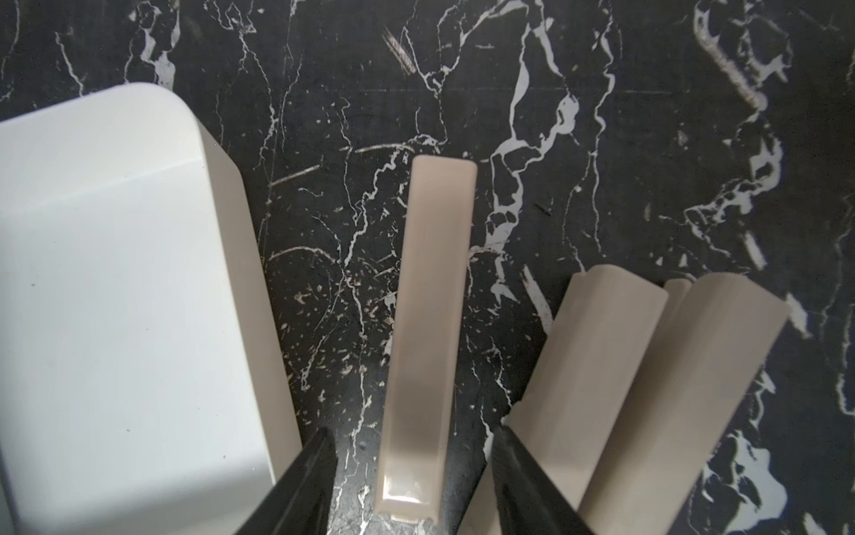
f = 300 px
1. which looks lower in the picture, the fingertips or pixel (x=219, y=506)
pixel (x=219, y=506)
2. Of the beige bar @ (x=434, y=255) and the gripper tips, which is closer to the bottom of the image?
the gripper tips
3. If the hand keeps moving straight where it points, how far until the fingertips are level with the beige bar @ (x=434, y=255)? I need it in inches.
1.9
